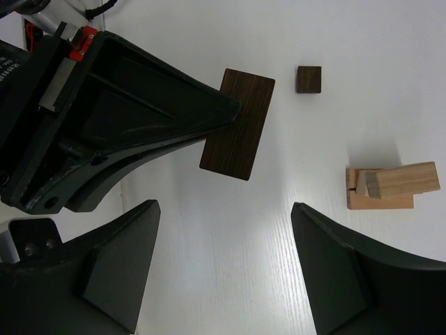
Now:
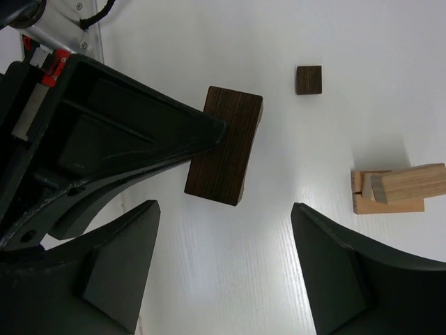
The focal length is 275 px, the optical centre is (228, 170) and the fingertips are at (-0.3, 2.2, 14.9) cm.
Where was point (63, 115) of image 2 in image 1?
[88, 89]
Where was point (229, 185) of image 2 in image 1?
[243, 161]
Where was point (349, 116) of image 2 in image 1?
[346, 115]
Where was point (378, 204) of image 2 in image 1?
[371, 199]
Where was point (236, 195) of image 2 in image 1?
[248, 170]
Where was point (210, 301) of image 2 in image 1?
[206, 291]
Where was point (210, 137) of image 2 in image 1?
[227, 114]
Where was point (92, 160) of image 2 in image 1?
[113, 133]
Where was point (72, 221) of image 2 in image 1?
[88, 194]
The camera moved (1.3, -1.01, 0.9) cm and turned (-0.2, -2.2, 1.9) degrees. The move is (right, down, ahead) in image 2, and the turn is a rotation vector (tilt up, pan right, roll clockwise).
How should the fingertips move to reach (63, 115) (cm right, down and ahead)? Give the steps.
Match in image 1: (88, 89)
Lens distortion: small
Corrected for the turn = (88, 89) rotated by (0.2, 2.2, -1.9) degrees = (98, 94)
Disparity in x = 98 − 63 = 35 px
Pixels from centre = 98 − 228 = -130 px
Depth = (focal length × move right − pixels from centre × move ahead) / disparity = (275 × 1.3 − (-130) × 0.9) / 35 = (357.5 − (-117)) / 35 = 474.5 / 35 = 13.6 cm
Right of the camera = (x − centre x) × depth / focal length = (63 − 228) × 13.6 / 275 = -8.2 cm
Down from the camera = (y − centre y) × depth / focal length = (115 − 170) × 13.6 / 275 = -2.7 cm
From the fingertips = (right, down, depth) − fingertips = (-8.2, -2.7, 13.6) − (-0.3, 2.2, 14.9) = (-7.9, -4.9, -1.3) cm
Between the fingers? no
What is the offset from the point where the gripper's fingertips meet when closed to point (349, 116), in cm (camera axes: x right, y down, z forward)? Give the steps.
Match in image 1: (346, 115)
Lens distortion: small
Corrected for the turn = (346, 115) rotated by (0.2, 2.2, -1.9) degrees = (357, 109)
Disparity in x = 357 − 349 = 8 px, too small to triangulate
Estimated depth ≈ 34.1 cm
Right of the camera ≈ 15.2 cm
Down from the camera ≈ -6.8 cm
From the fingertips = (right, down, depth) − fingertips = (15.2, -6.8, 34.1) − (-0.3, 2.2, 14.9) = (15.5, -9.0, 19.2) cm
Between the fingers? no
